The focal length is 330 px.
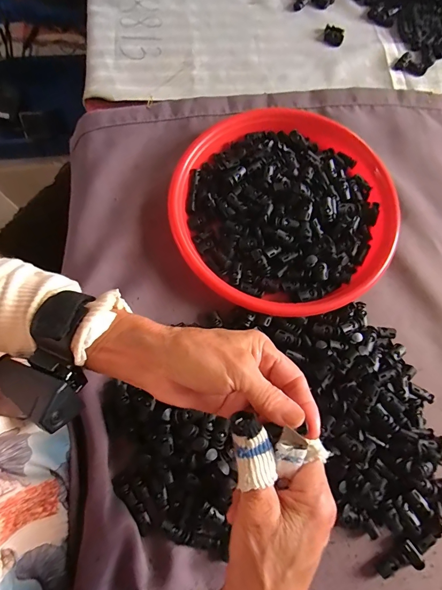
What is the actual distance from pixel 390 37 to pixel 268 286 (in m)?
0.432

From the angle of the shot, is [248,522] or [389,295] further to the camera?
[389,295]

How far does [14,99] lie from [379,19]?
29.04 inches

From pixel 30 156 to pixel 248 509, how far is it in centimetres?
84.6

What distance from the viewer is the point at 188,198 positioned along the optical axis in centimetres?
39.3

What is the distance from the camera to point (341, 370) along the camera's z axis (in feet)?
1.081

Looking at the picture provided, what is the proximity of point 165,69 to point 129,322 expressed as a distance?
39.8cm

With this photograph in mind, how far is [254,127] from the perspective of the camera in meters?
0.414

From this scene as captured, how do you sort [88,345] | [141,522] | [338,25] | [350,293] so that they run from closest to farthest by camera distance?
1. [88,345]
2. [141,522]
3. [350,293]
4. [338,25]

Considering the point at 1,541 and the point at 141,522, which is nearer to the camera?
the point at 1,541

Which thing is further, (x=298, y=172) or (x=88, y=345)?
(x=298, y=172)

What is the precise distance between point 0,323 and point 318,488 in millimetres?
251

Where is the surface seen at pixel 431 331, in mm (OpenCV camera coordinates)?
(235, 40, 371)

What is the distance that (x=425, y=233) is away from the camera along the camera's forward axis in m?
0.401

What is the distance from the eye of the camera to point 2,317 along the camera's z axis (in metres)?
0.248

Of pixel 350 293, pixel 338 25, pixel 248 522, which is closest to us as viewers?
pixel 248 522

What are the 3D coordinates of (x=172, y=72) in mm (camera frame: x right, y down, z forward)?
(-68, -307, 458)

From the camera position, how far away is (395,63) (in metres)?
0.473

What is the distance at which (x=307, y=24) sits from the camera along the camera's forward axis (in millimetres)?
492

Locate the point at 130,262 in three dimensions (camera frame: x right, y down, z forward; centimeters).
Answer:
(-10.2, -3.7, 37.7)

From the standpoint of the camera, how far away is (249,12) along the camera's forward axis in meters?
0.493

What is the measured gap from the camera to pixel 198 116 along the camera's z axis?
43.1 cm

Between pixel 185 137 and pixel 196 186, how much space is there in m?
0.079
